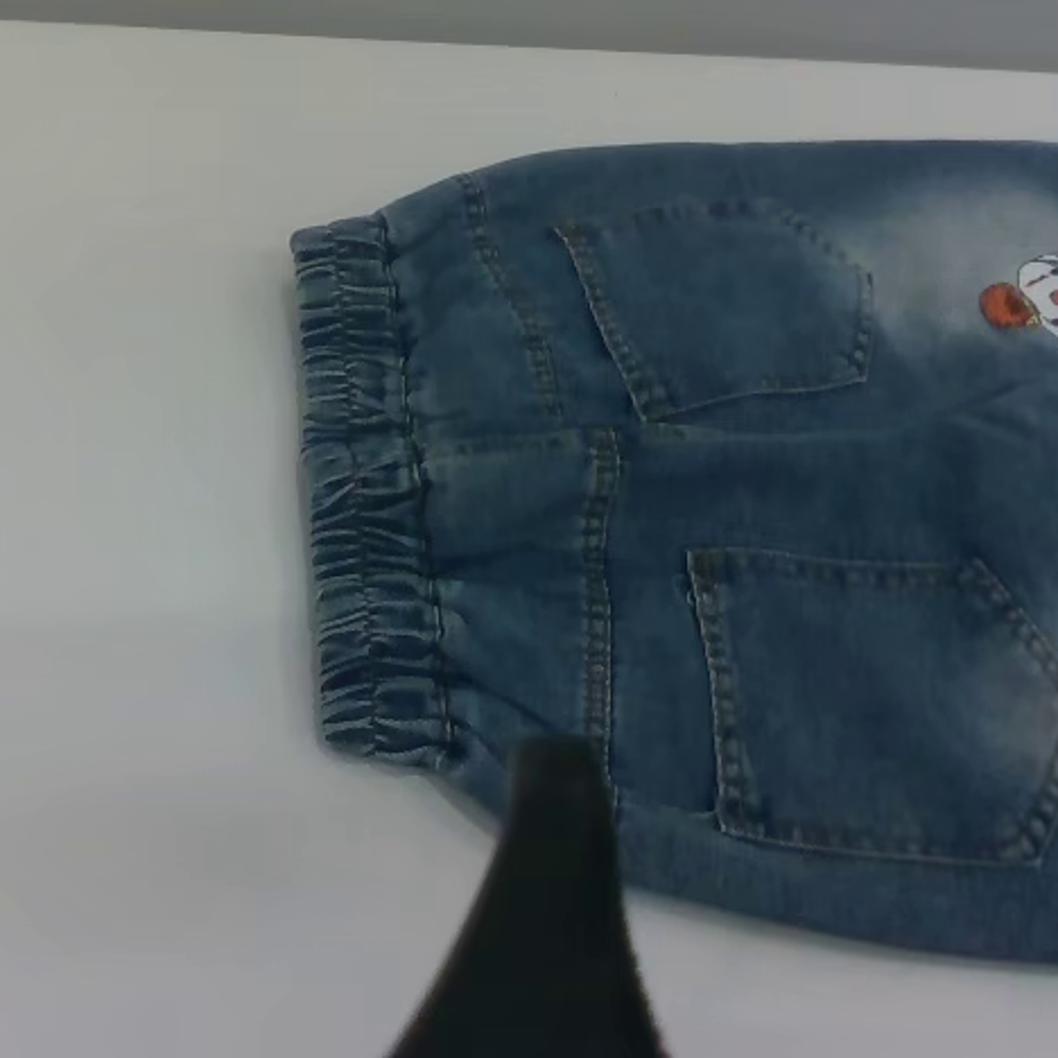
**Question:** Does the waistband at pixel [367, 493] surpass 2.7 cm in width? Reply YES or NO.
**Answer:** YES

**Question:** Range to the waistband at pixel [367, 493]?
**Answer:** Approximately 498 mm

